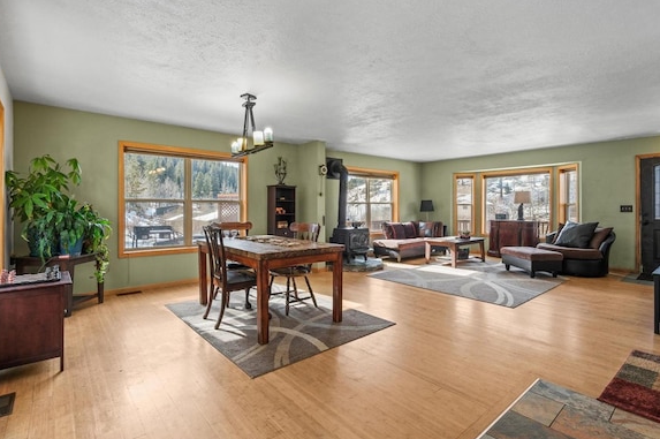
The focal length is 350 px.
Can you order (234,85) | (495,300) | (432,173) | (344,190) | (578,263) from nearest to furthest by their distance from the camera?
(234,85) → (495,300) → (578,263) → (344,190) → (432,173)

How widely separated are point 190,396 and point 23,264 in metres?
2.76

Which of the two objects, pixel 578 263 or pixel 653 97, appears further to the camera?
pixel 578 263

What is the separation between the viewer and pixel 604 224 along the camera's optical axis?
20.7ft

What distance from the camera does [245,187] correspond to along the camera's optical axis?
5.98m

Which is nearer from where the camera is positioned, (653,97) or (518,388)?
(518,388)

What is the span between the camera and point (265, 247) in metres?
3.36

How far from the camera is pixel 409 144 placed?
684 centimetres

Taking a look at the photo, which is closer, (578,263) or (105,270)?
(105,270)

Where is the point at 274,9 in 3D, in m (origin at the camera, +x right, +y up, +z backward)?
(-0.35, 1.34, -2.24)

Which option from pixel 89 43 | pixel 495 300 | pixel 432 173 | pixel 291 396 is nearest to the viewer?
pixel 291 396

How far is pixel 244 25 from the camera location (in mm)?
2428

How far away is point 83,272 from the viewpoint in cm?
455

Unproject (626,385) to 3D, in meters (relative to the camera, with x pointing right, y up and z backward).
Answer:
(1.92, -1.08, -2.19)

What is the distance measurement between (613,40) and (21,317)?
4.66 meters

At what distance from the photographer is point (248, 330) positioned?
3266mm

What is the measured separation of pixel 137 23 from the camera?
2.42 meters

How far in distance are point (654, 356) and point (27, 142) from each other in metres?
6.57

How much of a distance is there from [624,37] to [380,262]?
528 cm

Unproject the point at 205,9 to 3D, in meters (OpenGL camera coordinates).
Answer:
(-0.79, 1.33, -2.24)

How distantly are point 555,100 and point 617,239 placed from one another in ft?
12.4

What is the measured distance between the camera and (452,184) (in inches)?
345

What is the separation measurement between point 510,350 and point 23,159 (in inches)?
218
